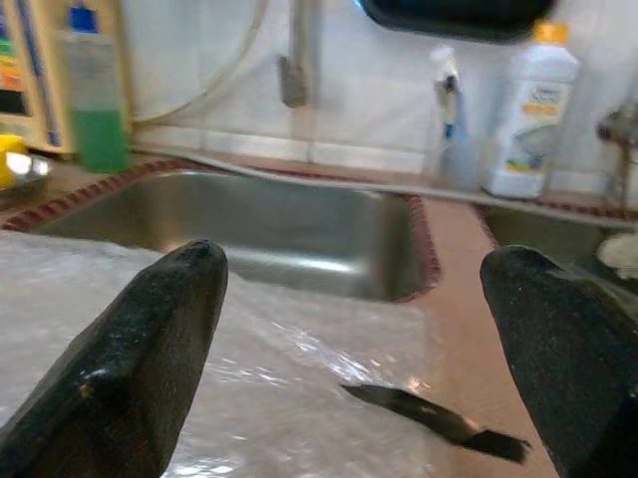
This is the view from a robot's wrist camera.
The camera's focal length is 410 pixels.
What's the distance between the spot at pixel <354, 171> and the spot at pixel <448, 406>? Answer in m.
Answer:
0.475 m.
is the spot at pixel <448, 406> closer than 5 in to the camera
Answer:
No.
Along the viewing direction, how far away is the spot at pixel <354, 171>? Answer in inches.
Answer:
25.4 in.
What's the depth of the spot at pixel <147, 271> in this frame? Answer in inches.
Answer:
3.0 in.
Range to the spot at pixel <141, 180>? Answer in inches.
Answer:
22.9 in.
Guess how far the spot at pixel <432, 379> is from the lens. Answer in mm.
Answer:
222 mm.
